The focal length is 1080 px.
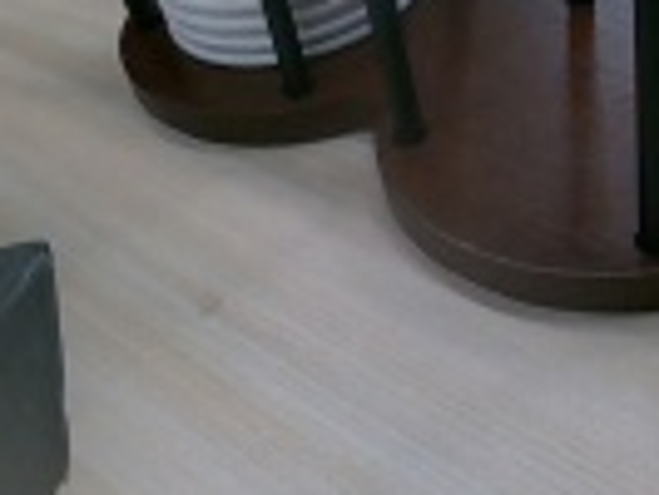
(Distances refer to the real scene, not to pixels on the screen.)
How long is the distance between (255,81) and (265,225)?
4.4 cm

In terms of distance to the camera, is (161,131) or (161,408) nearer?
(161,408)

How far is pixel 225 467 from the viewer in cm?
19.9

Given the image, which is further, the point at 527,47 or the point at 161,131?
the point at 161,131

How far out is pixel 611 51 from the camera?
247 mm

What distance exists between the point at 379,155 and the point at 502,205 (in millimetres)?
35

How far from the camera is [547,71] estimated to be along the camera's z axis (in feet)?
0.812

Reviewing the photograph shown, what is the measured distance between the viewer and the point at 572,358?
199 mm

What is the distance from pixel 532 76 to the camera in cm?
24.7

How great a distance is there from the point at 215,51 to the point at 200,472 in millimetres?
119

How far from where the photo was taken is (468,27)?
0.268 m

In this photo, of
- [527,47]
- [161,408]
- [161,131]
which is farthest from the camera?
[161,131]

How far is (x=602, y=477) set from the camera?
17.9 centimetres

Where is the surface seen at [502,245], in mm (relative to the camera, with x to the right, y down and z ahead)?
(34, -1, 210)

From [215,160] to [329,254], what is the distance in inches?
2.00

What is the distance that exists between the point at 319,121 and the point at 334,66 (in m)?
0.016

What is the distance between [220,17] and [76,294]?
0.251 feet

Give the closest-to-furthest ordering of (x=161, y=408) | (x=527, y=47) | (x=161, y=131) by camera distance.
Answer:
(x=161, y=408) → (x=527, y=47) → (x=161, y=131)

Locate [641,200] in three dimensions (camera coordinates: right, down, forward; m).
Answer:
(0.057, -0.009, 0.193)

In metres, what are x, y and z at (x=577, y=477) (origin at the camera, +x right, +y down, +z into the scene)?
(0.042, 0.039, 0.180)

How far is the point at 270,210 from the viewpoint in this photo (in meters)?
0.251

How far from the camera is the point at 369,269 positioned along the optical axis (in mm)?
228
